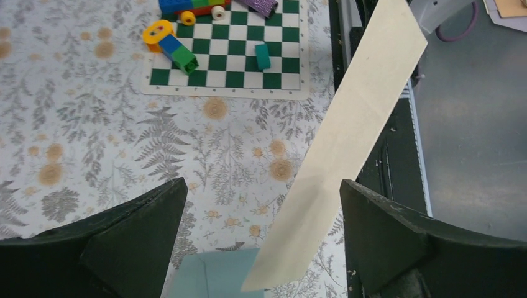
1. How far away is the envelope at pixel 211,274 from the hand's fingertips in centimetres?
The fingertips are 34.1 cm from the envelope at pixel 211,274.
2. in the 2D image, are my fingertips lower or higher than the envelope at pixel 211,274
In the 2D image, the fingertips appear higher than the envelope at pixel 211,274.
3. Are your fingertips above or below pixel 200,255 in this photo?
In the photo, the fingertips are above pixel 200,255.
